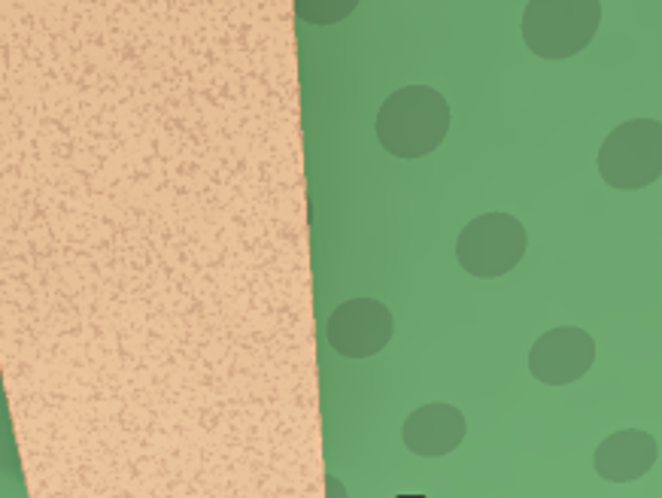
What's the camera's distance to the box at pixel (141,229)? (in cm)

approx. 26.5 cm

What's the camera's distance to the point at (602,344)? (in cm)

approx. 32.7 cm

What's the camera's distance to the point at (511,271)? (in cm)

approx. 31.3 cm

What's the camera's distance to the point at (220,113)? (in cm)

approx. 25.8 cm

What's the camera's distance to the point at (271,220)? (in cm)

approx. 27.0 cm

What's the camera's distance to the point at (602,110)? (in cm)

approx. 30.0 cm

